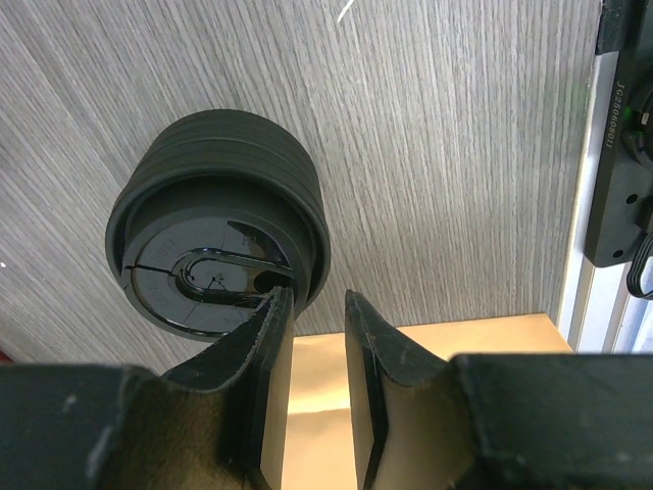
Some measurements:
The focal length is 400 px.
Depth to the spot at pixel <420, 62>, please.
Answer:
17.5 cm.
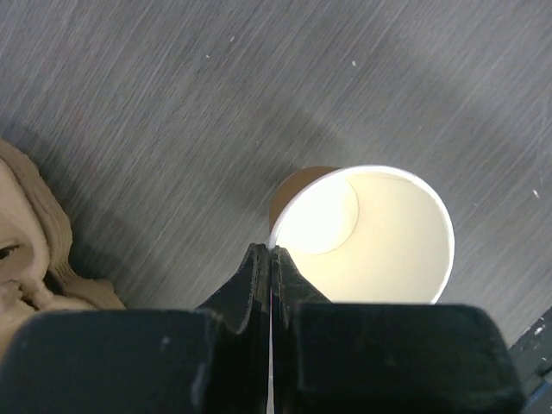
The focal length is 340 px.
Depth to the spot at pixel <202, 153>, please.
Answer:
26.0 cm.
